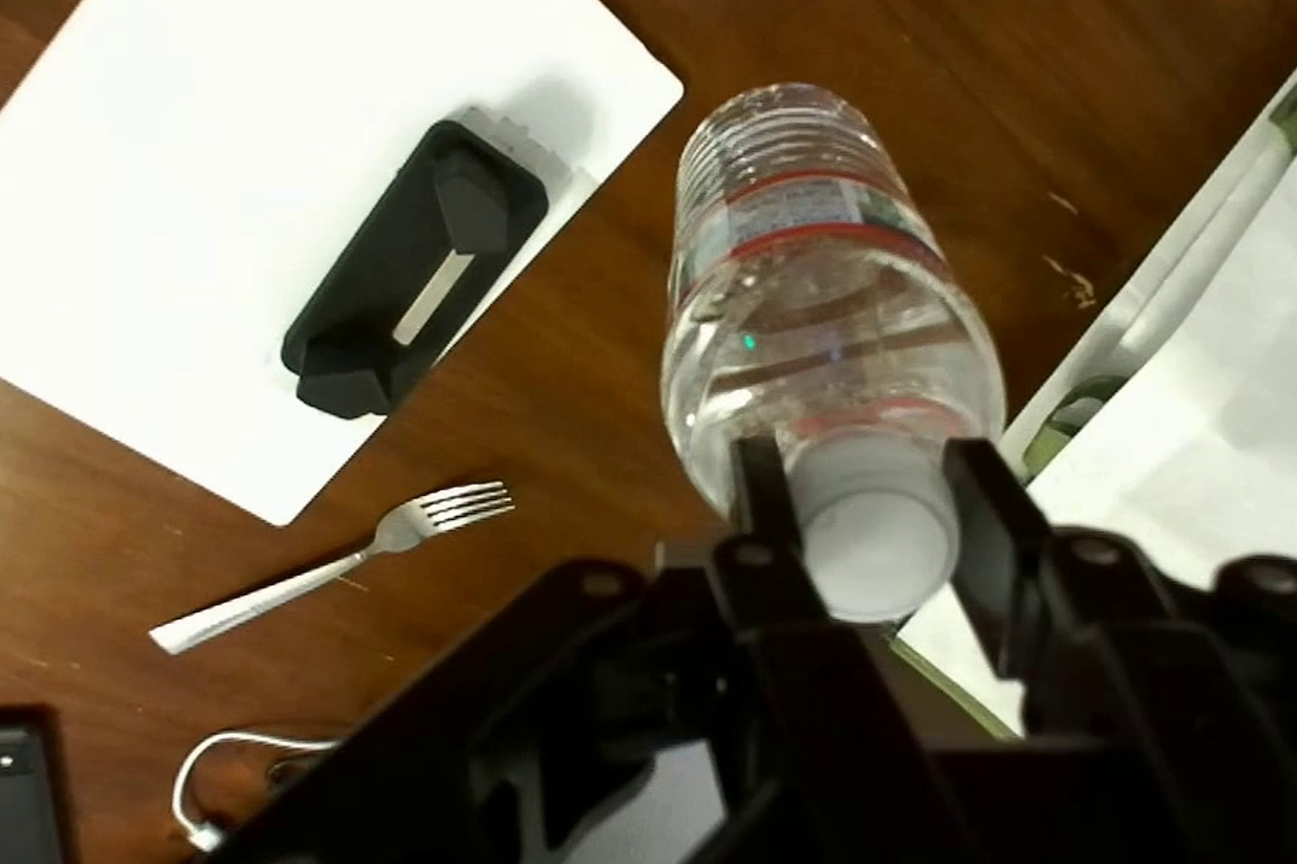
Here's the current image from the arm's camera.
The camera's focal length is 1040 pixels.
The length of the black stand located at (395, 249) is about 5.9 inches.
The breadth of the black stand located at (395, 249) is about 2.5 inches.
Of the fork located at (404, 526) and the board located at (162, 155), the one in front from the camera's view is the board.
